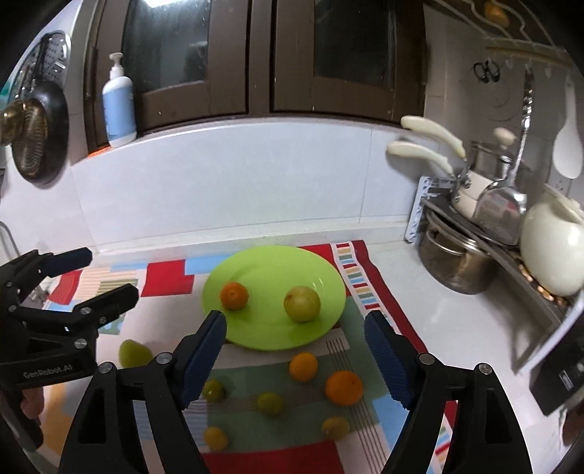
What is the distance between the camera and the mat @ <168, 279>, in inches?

14.4

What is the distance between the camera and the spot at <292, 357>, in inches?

10.3

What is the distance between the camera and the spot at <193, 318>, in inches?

12.0

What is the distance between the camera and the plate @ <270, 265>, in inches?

15.6

